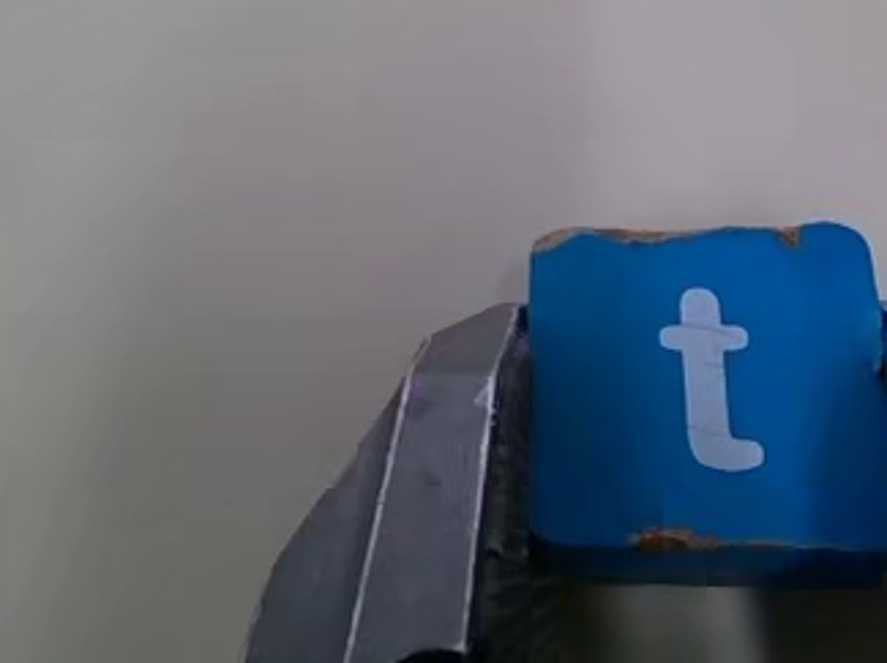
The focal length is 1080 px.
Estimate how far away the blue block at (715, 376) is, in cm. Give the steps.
True span ≈ 3.1 cm
Opposite edges: (712, 232), (720, 582)
Span in the image = sqrt((720 - 712)^2 + (582 - 232)^2) = 350 px
Distance = focal length * true span / span in the image = 1080 * 3.1 / 350 = 9.6 cm
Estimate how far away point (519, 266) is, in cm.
11.7
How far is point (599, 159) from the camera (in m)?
0.12
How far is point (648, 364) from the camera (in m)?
0.09
